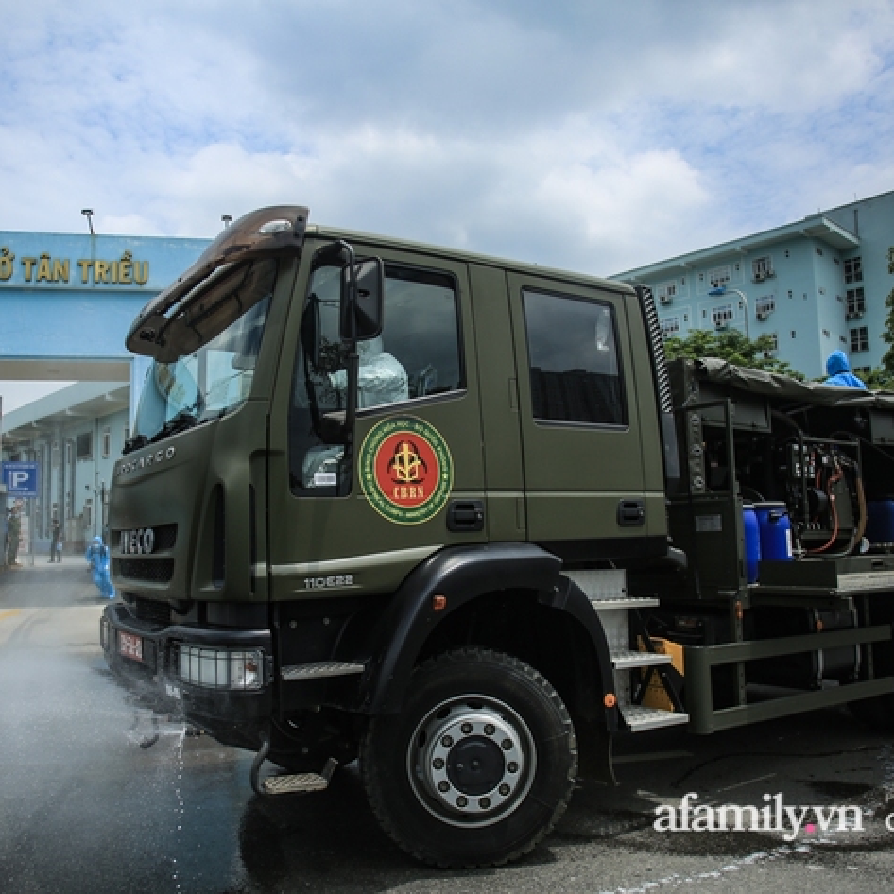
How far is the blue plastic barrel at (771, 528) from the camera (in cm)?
523.8
